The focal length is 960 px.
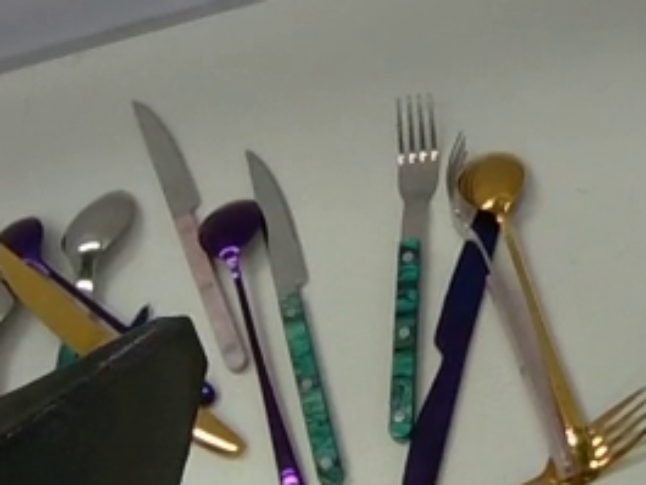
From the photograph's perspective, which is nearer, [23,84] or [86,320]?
[86,320]

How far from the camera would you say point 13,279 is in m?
0.592

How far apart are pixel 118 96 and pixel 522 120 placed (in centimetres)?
28.5

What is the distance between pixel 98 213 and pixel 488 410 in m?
0.278

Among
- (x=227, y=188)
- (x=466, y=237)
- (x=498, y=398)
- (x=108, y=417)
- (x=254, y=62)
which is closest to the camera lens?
(x=108, y=417)

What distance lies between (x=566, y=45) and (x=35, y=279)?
13.75 inches

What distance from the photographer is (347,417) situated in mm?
493

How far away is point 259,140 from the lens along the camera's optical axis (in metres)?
0.622

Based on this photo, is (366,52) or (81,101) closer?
(366,52)

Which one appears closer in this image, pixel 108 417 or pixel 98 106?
pixel 108 417

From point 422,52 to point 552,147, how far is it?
122mm

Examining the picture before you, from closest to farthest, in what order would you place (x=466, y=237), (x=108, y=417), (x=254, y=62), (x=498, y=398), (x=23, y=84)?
(x=108, y=417)
(x=498, y=398)
(x=466, y=237)
(x=254, y=62)
(x=23, y=84)

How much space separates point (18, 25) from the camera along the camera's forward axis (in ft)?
2.420

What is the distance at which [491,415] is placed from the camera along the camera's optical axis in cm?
46.9

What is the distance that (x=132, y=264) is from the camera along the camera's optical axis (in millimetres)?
593

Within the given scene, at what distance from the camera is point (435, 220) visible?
545 millimetres

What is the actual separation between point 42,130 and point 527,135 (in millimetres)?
334

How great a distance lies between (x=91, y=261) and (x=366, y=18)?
0.793 feet

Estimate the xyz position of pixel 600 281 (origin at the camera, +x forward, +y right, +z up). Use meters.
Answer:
(0.491, 0.145, -0.021)

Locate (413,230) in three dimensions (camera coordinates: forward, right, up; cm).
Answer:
(54.3, 5.1, 0.7)

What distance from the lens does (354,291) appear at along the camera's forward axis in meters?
0.535

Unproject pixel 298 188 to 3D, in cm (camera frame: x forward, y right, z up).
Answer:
(59.0, -1.3, 3.3)

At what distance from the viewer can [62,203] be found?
2.100 ft
